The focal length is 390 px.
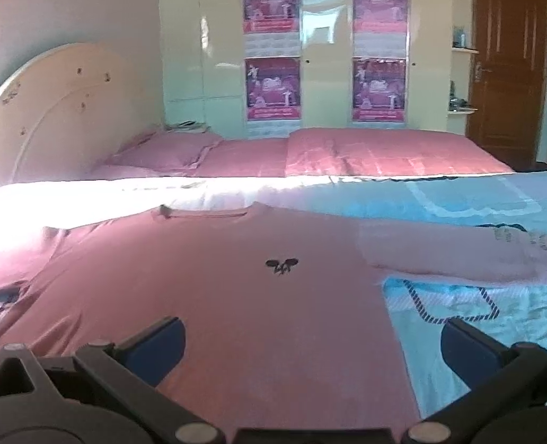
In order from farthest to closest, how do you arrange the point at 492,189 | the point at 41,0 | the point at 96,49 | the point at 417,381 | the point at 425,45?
the point at 425,45, the point at 96,49, the point at 41,0, the point at 492,189, the point at 417,381

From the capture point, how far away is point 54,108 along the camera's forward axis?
4.600ft

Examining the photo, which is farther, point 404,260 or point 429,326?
point 404,260

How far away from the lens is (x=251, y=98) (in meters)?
2.828

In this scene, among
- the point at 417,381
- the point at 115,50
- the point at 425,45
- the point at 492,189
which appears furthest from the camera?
the point at 425,45

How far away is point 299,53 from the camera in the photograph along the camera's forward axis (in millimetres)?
2667

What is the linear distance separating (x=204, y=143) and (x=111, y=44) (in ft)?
2.710

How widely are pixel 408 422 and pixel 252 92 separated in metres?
2.764

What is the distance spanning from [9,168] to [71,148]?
1.381 feet

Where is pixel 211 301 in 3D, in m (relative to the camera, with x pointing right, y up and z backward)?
(-0.081, -0.101, -0.498)

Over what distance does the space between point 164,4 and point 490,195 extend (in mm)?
2675

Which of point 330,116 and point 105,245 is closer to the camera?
point 105,245

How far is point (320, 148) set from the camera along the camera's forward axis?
1.911 metres

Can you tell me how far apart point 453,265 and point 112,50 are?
2163mm

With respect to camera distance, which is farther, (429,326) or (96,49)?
(96,49)

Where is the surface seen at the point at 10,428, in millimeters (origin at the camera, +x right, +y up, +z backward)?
(-48, -36, -52)

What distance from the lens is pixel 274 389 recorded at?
1.177ft

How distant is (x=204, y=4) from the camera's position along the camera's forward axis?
2518 mm

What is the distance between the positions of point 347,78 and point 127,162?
1723mm

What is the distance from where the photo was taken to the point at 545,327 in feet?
1.270

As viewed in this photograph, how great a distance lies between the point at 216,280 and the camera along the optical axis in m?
0.540

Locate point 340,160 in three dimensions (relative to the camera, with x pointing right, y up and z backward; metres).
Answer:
(0.289, 0.267, -1.690)

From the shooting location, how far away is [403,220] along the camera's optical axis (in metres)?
0.662
